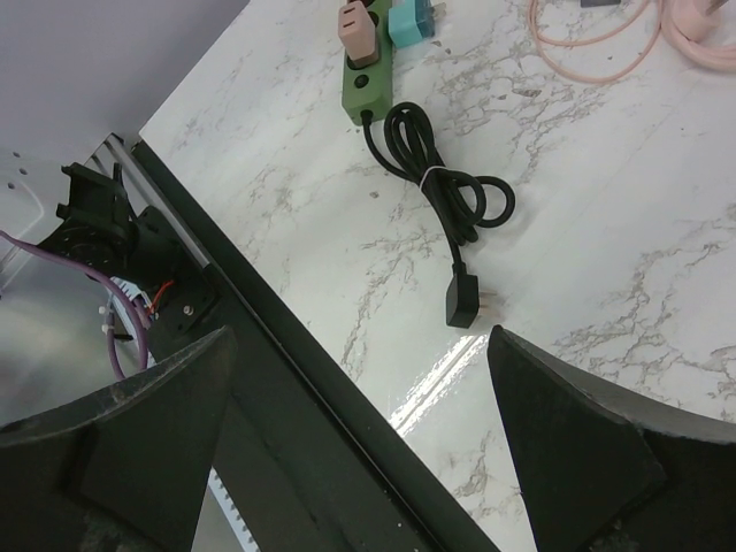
The gripper backs away from the plug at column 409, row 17 by moving to the left.
For the plug at column 409, row 17 to end up where the green power strip at column 369, row 85 is, the camera-frame move is 4 cm left, 8 cm down and 1 cm back.
